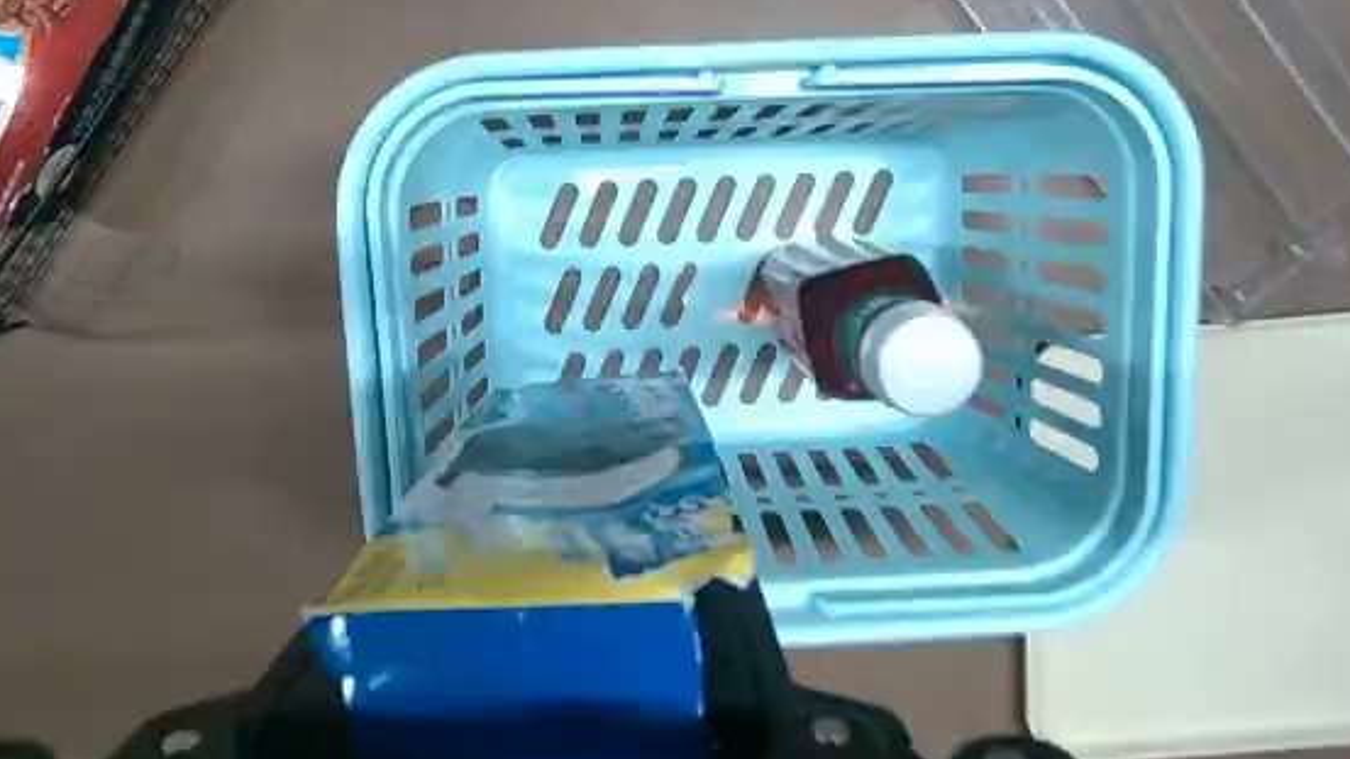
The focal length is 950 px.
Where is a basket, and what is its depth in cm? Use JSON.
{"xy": [560, 213], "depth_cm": 52.2}
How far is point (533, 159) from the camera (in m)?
0.516
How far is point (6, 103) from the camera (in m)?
0.455
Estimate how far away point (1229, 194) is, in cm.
52.4
